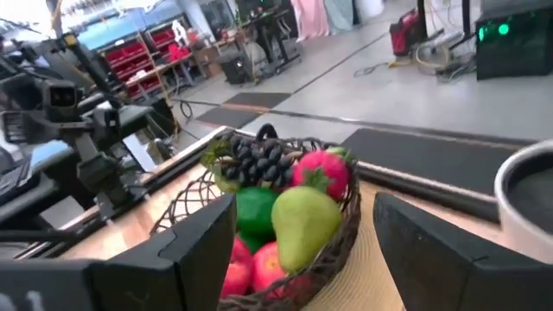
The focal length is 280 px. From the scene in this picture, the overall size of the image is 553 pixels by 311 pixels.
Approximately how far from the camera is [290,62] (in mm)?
5837

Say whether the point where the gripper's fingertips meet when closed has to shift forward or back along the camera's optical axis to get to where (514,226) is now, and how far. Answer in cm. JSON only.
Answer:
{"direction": "forward", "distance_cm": 9.6}

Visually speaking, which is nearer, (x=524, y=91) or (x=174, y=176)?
(x=174, y=176)

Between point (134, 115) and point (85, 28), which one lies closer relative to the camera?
point (134, 115)

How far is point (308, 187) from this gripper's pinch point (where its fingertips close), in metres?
0.221

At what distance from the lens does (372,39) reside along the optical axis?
5.307 metres

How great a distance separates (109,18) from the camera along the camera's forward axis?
452.0 cm

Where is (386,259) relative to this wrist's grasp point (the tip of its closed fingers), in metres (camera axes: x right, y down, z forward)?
(0.027, 0.017, -0.014)

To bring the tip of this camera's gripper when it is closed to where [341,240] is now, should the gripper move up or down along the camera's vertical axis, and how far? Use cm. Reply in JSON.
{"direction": "down", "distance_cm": 7.0}

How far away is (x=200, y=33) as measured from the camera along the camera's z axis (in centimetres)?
527.5

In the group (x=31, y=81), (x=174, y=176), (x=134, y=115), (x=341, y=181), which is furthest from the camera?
(x=134, y=115)

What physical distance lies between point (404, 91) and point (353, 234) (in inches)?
128.61

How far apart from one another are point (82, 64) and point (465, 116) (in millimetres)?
2809

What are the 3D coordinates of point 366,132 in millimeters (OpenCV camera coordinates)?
(831, -226, 2614)

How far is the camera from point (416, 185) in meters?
0.448

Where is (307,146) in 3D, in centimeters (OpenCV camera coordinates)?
(4.9, -1.7, 46.2)

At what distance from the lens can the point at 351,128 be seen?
2864 mm

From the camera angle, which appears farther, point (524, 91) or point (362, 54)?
point (362, 54)

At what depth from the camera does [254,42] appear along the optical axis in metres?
5.350

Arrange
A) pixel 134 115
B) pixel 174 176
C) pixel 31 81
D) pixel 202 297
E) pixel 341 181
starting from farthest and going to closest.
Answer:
pixel 134 115
pixel 174 176
pixel 31 81
pixel 341 181
pixel 202 297

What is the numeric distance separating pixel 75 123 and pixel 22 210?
76.1 centimetres

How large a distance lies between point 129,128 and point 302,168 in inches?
42.66

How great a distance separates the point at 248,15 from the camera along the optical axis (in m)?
5.110

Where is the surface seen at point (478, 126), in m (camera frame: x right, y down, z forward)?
(1.594, -0.241, 2.209)

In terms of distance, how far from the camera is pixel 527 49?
2.408m

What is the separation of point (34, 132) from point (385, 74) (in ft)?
12.912

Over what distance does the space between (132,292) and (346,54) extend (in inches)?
217.59
